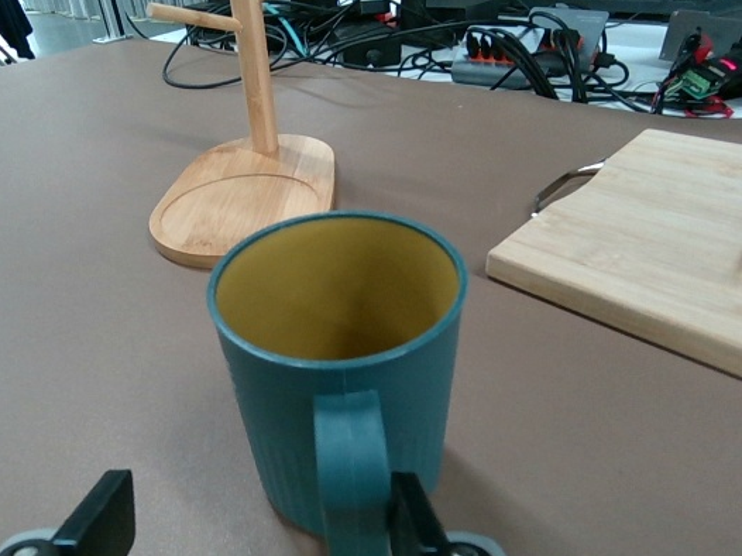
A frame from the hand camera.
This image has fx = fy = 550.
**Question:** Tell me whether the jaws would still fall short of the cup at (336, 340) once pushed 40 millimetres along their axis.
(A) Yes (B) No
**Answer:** A

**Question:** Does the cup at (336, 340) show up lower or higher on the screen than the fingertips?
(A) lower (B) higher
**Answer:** B

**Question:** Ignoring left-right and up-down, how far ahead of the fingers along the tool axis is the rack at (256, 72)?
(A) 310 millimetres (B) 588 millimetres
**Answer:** A

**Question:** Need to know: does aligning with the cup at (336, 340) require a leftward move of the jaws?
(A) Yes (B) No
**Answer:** B

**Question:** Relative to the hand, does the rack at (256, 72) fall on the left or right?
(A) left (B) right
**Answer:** A

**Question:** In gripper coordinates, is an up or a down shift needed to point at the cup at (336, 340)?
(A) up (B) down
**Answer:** A

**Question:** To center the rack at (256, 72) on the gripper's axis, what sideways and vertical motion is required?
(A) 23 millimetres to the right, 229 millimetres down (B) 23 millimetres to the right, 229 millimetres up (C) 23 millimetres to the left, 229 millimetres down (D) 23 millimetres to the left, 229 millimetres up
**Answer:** D

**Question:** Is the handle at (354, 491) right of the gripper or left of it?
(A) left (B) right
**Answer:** B

